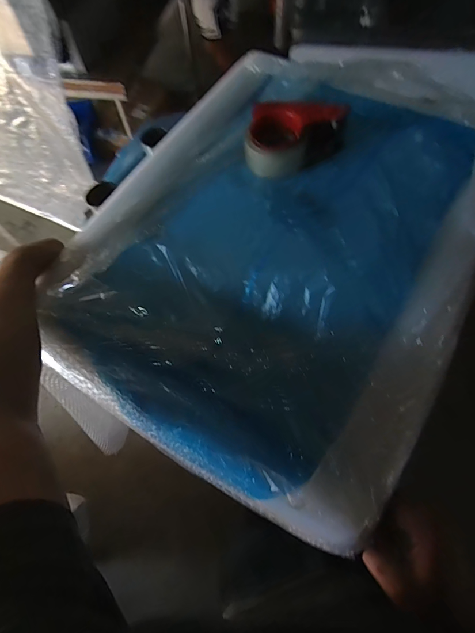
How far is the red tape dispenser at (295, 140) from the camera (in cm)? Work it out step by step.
Endpoints: (244, 139), (343, 139)
Real span ≈ 15.8 cm
Span in the image = 343 − 244 = 99 px
Focal length ≈ 340 px
Depth = focal length × real span ÷ span in the image = 340 × 15.8 ÷ 99 = 54.3 cm
